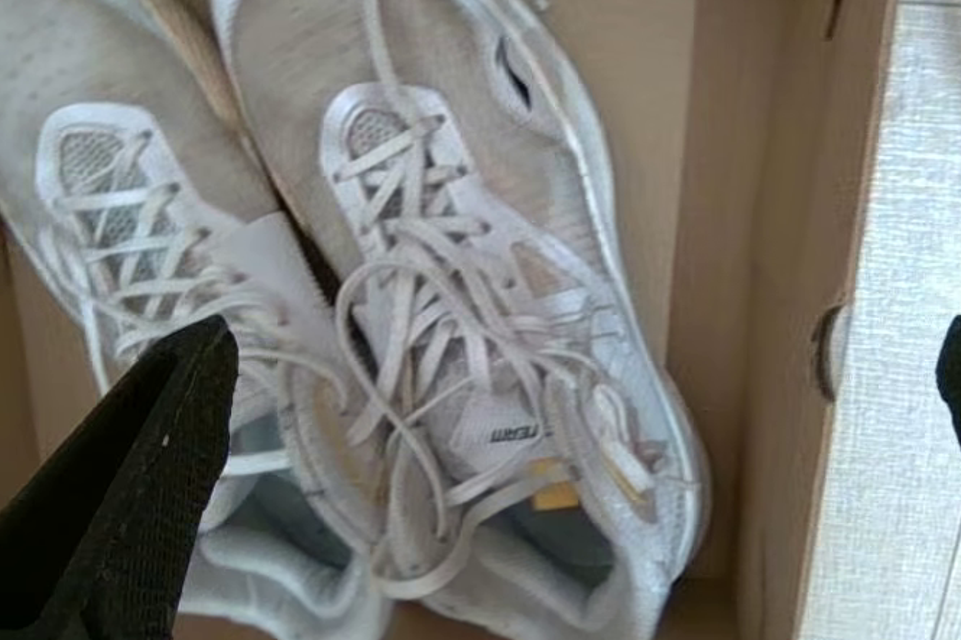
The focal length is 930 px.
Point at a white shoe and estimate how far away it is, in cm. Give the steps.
Position in the image: (422, 122)
Edge pixels: (339, 323), (615, 239)
Apparent size = sqrt((615 - 339)^2 + (323 - 239)^2) = 288 px
Real size ≈ 10.3 cm
Depth = focal length * real size / apparent size = 930 * 10.3 / 288 = 33.3 cm
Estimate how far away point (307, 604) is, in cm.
31.9
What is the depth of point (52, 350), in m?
0.41
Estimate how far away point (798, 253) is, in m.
0.30
